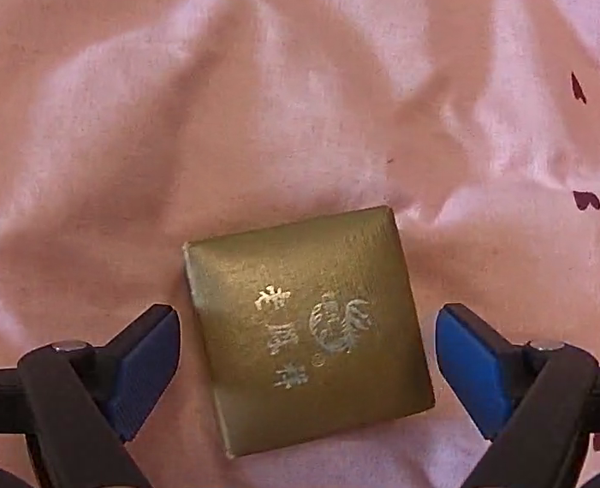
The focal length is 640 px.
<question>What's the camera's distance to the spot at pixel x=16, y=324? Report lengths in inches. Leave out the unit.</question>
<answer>6.4</answer>
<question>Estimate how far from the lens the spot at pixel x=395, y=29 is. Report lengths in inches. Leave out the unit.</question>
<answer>9.0</answer>
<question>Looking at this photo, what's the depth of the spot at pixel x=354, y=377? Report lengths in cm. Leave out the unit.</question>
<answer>16.9</answer>
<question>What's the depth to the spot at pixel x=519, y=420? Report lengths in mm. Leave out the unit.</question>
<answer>83</answer>
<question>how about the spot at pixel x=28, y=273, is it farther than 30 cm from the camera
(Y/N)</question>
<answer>N</answer>
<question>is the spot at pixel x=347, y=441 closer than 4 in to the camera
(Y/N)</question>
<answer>N</answer>
